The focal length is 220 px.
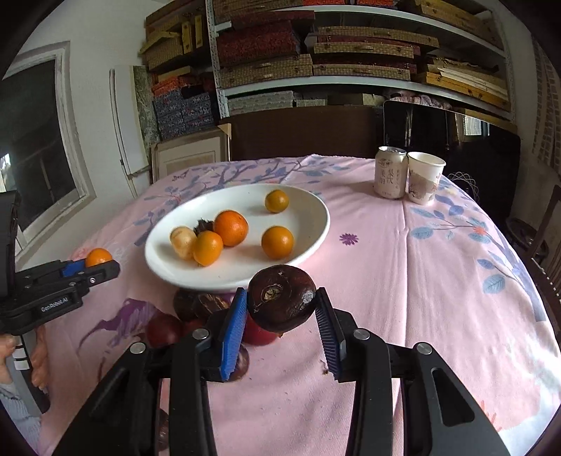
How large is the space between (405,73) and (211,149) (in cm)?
118.5

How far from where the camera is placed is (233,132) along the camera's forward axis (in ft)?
3.750

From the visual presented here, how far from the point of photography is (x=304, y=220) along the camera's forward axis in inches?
12.18

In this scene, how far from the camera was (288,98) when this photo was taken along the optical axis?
102.6 cm

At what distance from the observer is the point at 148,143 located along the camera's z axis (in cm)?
126.1

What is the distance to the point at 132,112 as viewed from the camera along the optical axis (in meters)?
1.029

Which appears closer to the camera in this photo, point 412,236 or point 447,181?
point 412,236

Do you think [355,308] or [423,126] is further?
[423,126]

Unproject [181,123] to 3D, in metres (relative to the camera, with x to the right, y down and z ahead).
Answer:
(-0.709, -0.816, 1.248)

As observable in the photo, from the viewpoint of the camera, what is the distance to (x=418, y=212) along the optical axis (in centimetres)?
30.7

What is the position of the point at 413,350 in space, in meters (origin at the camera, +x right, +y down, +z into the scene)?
(0.050, 0.042, 0.063)

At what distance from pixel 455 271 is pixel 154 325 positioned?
0.321m

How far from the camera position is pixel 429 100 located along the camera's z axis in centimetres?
81.3

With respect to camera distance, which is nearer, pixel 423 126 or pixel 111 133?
pixel 423 126

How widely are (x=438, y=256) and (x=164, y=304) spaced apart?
0.337m

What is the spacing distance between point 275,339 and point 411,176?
0.339 metres

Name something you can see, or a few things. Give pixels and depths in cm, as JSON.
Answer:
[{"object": "pale drink can", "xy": [391, 173], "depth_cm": 33.3}, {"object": "white paper cup", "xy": [424, 177], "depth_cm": 29.7}]

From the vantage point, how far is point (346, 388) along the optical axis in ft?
0.426
